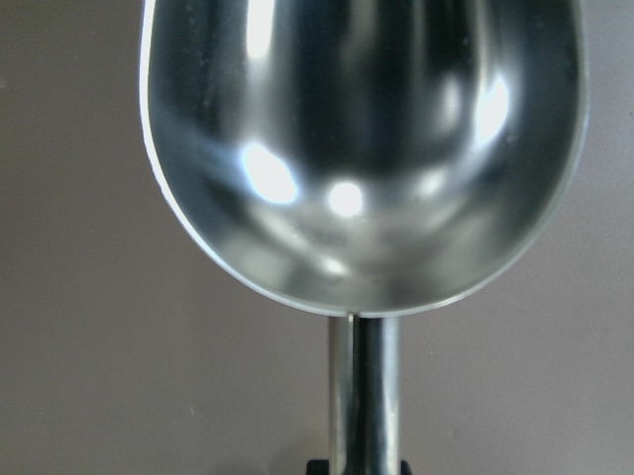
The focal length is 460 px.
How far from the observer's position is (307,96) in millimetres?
142

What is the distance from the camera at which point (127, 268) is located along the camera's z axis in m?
0.270

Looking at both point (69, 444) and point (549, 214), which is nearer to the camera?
point (549, 214)

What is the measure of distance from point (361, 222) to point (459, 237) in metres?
0.031

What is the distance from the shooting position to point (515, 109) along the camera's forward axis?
0.147 metres

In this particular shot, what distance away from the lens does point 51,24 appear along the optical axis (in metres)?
0.241

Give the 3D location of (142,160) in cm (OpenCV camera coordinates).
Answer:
(-10.0, -4.3, 26.0)

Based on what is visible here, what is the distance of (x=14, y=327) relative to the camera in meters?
0.270

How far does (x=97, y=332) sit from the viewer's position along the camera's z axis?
275 millimetres

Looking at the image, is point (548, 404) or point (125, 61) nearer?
point (125, 61)

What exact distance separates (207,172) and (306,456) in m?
0.241

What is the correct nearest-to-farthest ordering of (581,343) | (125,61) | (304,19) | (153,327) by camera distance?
(304,19)
(125,61)
(153,327)
(581,343)

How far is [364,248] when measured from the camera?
14.0 cm

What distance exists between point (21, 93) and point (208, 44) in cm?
17.3

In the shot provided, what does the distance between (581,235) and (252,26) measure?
258mm

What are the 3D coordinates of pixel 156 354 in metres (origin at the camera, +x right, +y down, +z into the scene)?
(-0.100, 0.073, 0.282)

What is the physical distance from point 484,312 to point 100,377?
24.7 centimetres

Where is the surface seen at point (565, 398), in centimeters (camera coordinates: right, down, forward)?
(17.3, 11.4, 32.0)

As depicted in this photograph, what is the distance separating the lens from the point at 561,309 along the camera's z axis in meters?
0.306

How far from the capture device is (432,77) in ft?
0.472

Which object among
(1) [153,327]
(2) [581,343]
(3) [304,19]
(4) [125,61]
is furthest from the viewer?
(2) [581,343]

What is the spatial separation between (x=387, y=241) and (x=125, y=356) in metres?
0.210

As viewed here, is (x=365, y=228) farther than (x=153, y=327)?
No
